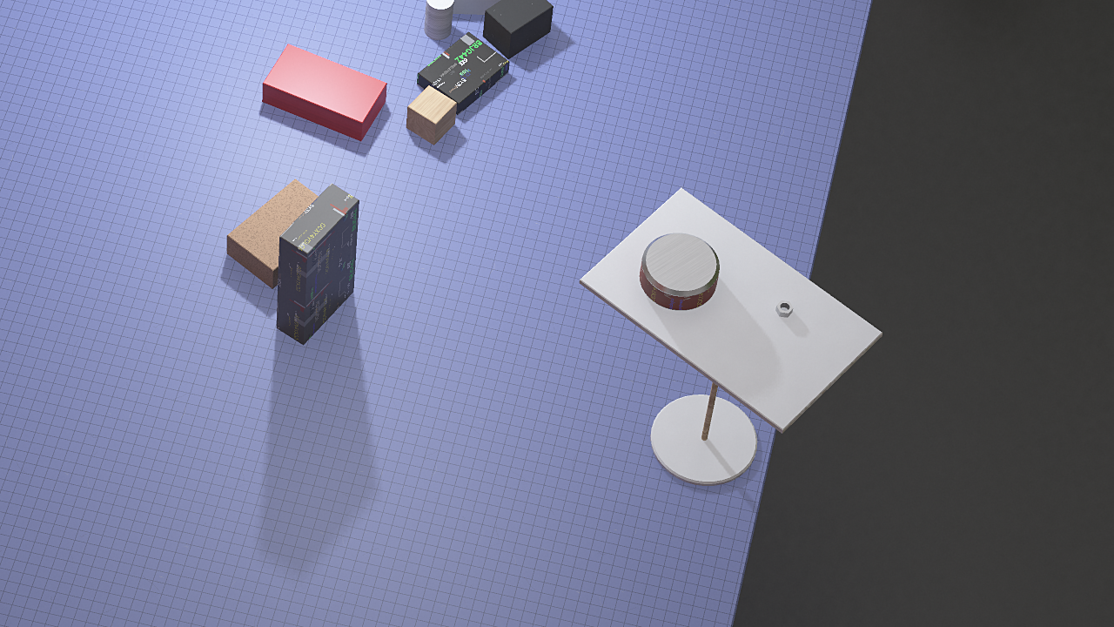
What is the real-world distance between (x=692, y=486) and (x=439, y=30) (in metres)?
0.703

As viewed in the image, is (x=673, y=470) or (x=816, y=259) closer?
(x=673, y=470)

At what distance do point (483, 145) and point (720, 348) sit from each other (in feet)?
1.950

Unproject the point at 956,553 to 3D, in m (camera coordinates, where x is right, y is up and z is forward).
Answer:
(0.553, -0.332, 5.205)

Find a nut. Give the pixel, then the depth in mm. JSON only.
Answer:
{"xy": [784, 305], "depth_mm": 4088}

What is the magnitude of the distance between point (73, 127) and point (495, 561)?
0.775 meters

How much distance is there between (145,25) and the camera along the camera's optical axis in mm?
4593

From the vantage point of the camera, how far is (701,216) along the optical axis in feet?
13.630

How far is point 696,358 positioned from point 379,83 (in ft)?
2.246

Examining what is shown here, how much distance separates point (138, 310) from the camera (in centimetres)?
434.7

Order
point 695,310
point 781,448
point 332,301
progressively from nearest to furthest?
point 695,310 < point 332,301 < point 781,448

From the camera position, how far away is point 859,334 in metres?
4.078

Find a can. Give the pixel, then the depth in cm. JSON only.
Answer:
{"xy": [679, 272], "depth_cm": 406.4}

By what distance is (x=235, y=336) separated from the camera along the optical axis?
4.337 meters

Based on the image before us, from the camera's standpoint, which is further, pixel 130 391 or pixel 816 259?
pixel 816 259

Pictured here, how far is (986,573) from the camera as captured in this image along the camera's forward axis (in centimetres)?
519.0

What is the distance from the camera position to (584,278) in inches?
161.12

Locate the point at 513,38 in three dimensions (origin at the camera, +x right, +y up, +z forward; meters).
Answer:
(-0.052, 0.335, 4.581)

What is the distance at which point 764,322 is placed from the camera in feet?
13.377
